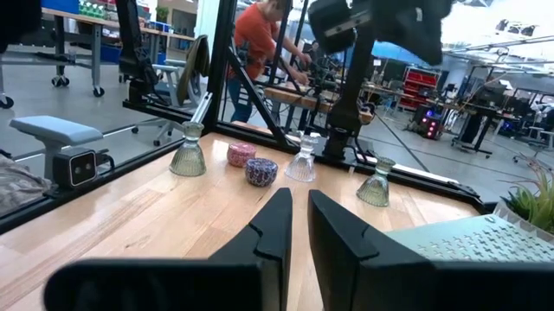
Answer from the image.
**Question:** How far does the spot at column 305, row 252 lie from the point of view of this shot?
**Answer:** about 38.2 centimeters

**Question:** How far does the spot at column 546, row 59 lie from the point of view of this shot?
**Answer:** about 414.9 centimeters

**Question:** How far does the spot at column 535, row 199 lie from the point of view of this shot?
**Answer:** about 34.5 centimeters

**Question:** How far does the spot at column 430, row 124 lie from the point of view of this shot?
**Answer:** about 468.5 centimeters

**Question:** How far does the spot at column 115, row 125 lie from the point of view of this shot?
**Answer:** about 274.2 centimeters

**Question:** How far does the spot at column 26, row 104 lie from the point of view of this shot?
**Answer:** about 274.1 centimeters

